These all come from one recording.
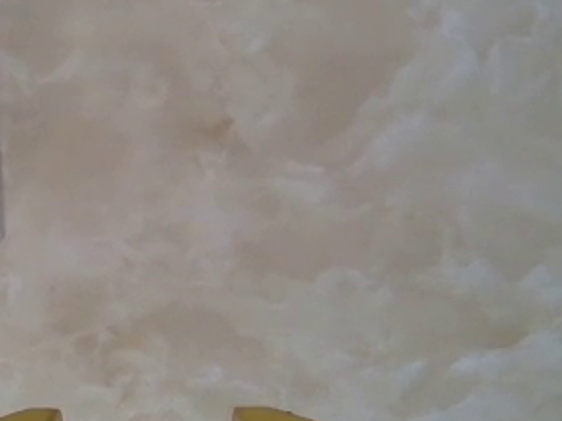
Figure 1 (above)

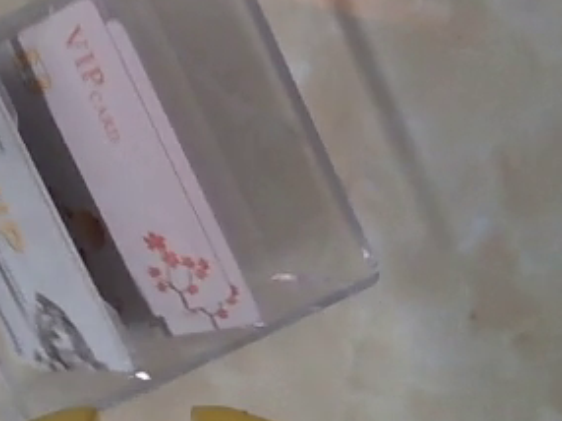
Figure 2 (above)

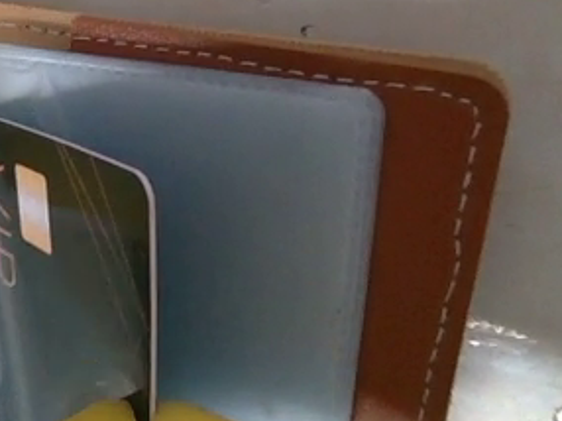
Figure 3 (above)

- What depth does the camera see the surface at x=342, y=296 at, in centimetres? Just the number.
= 10.7
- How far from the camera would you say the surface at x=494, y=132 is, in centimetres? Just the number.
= 9.9
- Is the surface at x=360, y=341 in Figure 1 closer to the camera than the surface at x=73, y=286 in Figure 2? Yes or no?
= no
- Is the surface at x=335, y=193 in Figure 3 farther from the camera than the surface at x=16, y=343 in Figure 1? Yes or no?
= no
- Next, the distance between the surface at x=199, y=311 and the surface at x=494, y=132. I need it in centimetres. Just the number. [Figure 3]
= 4.6
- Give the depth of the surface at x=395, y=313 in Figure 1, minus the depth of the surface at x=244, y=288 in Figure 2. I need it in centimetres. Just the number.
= 7.6
